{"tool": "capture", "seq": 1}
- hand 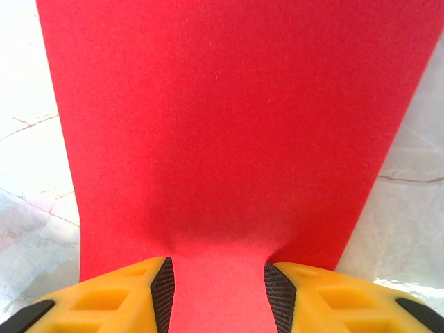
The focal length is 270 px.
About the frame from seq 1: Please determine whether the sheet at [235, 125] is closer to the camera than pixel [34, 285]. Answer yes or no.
yes

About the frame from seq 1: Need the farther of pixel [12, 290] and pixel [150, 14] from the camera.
pixel [12, 290]

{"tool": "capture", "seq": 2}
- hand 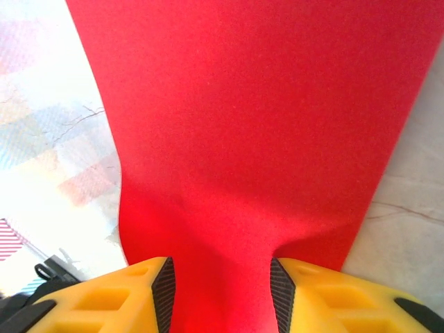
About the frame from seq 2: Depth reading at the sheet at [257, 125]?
6.7 cm

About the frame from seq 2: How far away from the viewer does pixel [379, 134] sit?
5.2 cm

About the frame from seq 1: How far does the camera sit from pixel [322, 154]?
6.6 cm

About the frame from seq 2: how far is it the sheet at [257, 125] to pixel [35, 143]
16.8 cm

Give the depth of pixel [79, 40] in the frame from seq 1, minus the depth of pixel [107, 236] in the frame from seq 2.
-11.9 cm

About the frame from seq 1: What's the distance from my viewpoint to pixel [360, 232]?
7.3 cm

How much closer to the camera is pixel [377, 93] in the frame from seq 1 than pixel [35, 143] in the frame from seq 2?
11.9 cm

